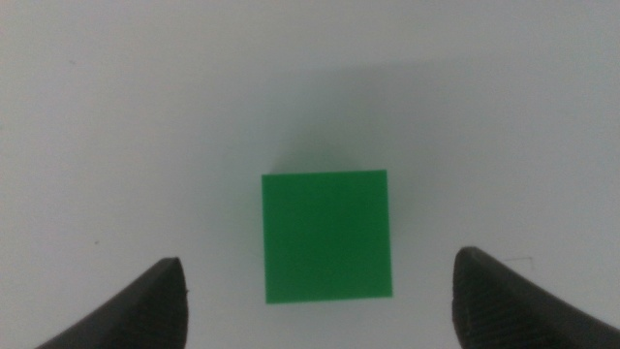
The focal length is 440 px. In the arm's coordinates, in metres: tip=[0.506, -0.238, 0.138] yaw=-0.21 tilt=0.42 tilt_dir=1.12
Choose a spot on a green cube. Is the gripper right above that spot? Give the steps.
Green cube: pixel (325, 222)
Going straight down, the gripper lands at: (308, 261)
Offset right in the image ~ 0.007 m
Offset up in the image ~ 0.014 m
Image right, in the arm's axes = (cos(yaw), sin(yaw)) = (cos(-0.21), sin(-0.21)) = (0.978, -0.208)
Image up, in the arm's axes = (-sin(yaw), cos(yaw)) = (0.208, 0.978)
Move = offset right * image right + offset up * image up = 0.007 * (0.978, -0.208) + 0.014 * (0.208, 0.978) = (0.010, 0.012) m
New position = tip + move = (0.506, -0.238) + (0.010, 0.012) = (0.516, -0.226) m
Length of the move = sqrt(0.010**2 + 0.012**2) = 0.016 m
Lined up (within 0.02 m)? 0.016 < 0.02, so yes
